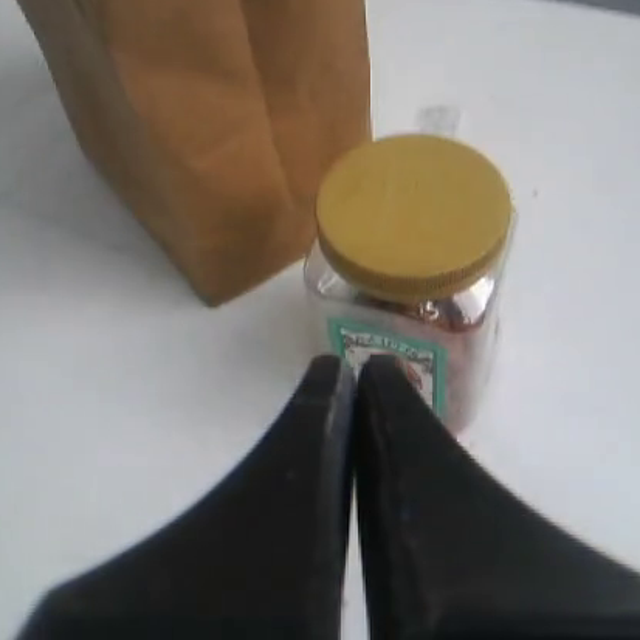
In your own frame, how far and which ways do you need to move to touch the bag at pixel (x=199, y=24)?
Options: right 0.07m / down 0.04m / forward 0.28m | left 0.07m / down 0.04m / forward 0.28m | left 0.07m / up 0.04m / forward 0.28m | right 0.07m / up 0.04m / forward 0.28m
=> left 0.07m / up 0.04m / forward 0.28m
From fingertips to the jar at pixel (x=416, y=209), what's the distance?
Options: 0.47m | 0.90m | 0.13m | 0.25m
=> 0.25m
